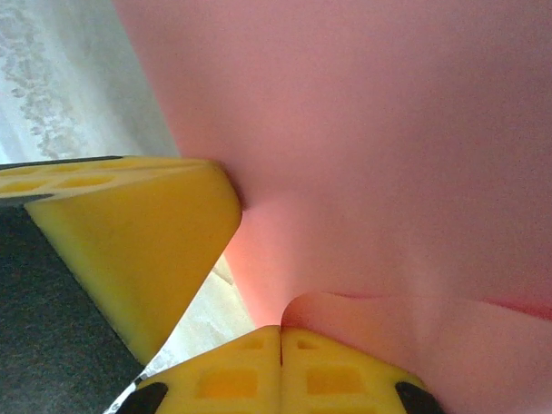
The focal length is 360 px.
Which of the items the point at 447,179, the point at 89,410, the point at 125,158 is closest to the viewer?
the point at 447,179

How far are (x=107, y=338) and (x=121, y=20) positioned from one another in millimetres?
85

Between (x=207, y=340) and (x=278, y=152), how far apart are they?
0.121 m

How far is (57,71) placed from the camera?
0.173 m

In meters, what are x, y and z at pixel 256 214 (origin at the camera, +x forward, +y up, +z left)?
(0.085, -0.002, 0.005)

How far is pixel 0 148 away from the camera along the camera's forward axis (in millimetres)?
521

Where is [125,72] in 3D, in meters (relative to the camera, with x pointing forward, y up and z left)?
(0.111, 0.042, 0.047)

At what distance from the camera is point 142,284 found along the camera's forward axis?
64 mm

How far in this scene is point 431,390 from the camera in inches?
2.45

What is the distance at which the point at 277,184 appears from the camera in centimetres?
7.3

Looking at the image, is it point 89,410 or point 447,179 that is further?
point 89,410

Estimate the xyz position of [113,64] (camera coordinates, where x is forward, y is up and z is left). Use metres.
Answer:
(0.116, 0.046, 0.053)

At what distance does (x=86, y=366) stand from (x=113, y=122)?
0.333 feet

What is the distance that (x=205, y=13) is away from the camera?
0.229 feet

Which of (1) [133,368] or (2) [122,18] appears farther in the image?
(2) [122,18]

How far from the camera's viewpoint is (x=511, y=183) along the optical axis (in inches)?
1.57

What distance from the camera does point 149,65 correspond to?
3.82 inches

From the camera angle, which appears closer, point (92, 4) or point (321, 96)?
point (321, 96)

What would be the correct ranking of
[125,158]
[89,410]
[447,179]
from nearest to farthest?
1. [447,179]
2. [89,410]
3. [125,158]

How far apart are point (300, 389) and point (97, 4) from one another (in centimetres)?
11.8

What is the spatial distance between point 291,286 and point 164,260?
3.1cm

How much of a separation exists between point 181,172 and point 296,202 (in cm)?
2.5

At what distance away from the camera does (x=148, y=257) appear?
0.066m
